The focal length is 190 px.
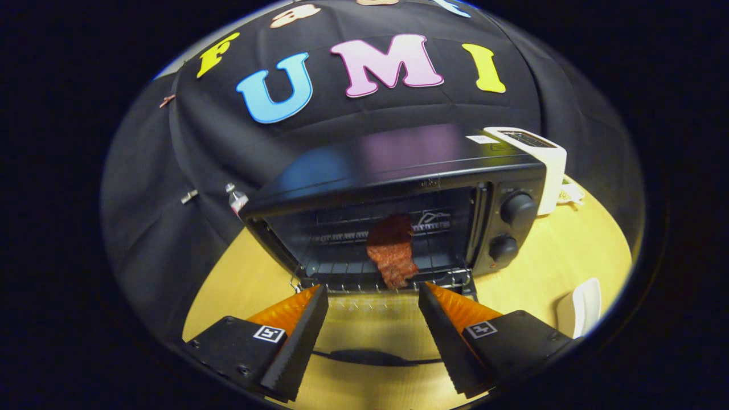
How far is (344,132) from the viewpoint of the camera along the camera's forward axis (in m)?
0.577

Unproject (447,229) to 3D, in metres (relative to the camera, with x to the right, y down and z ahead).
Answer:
(0.119, 0.030, 0.266)

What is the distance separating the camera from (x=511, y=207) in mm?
125

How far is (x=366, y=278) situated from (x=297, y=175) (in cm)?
17.7

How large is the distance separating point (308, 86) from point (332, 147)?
435 mm

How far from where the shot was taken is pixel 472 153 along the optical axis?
0.139 metres

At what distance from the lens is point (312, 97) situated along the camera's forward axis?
0.494m

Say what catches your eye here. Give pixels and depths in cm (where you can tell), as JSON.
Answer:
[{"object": "meat", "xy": [392, 253], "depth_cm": 20.4}, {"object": "toaster oven", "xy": [342, 171], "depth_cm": 17.4}, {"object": "knobs", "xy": [517, 209], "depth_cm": 12.1}, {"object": "wire rack", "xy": [342, 267]}]

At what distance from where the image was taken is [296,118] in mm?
538

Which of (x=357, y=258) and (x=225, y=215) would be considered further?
(x=225, y=215)

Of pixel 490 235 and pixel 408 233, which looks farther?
pixel 408 233

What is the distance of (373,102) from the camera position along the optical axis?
51.4cm

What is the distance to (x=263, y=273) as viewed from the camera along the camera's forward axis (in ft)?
1.104

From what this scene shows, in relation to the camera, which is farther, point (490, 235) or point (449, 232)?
point (449, 232)

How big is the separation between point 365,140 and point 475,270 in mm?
268

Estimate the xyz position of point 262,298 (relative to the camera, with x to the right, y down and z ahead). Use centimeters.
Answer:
(-20.6, 18.9, 27.9)

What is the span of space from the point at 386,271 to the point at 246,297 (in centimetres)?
31.6

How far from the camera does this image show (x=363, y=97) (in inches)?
19.87
